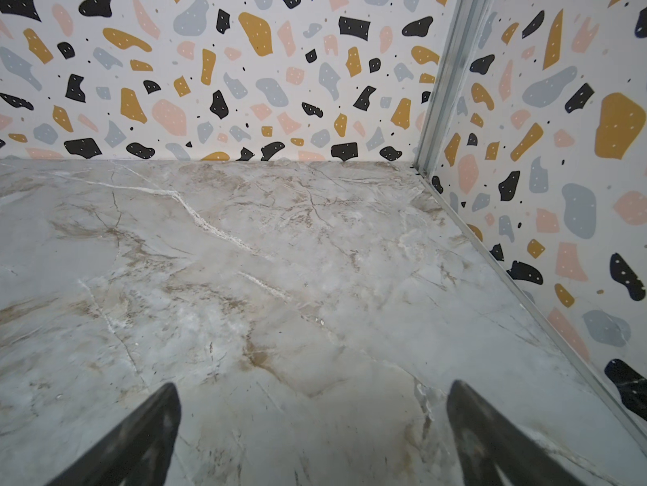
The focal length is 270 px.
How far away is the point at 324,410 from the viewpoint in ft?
0.66

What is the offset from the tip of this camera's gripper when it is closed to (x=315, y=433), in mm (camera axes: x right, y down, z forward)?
(-2, 73, 94)

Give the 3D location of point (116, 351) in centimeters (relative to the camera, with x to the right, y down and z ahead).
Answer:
(-17.0, 8.3, 21.8)

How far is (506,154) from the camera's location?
1.331 ft

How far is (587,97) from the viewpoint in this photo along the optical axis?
30.8 cm

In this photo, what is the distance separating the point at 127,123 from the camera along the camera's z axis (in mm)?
480

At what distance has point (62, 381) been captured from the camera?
0.20 metres

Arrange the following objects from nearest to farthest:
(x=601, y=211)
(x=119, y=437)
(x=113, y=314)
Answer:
(x=119, y=437) → (x=113, y=314) → (x=601, y=211)

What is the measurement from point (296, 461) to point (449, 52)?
57.5 centimetres

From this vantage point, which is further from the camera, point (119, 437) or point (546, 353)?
point (546, 353)

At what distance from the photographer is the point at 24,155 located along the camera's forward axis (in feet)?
1.58

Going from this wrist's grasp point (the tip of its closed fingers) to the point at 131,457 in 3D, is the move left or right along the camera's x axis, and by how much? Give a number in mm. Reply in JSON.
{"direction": "left", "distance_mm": 45}

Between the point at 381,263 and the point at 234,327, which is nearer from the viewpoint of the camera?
the point at 234,327

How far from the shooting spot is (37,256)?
28.7 cm

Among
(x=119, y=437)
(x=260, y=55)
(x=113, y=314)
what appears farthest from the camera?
(x=260, y=55)

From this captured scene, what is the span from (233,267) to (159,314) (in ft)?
0.27

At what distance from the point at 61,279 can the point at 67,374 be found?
4.43 inches

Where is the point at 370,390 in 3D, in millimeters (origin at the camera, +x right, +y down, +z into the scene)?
(36, 106, 214)

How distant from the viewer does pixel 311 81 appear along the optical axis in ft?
1.59

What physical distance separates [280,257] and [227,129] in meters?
0.32

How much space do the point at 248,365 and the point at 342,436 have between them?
86mm

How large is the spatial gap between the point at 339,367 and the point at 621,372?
0.28m

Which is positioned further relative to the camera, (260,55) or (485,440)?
(260,55)

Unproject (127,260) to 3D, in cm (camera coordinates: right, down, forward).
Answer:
(-21.7, 1.8, 29.3)

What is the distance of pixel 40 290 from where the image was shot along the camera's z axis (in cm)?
25.5

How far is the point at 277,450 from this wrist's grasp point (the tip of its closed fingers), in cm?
11.8

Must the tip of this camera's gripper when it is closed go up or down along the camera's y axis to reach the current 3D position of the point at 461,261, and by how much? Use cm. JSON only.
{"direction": "up", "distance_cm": 2.9}
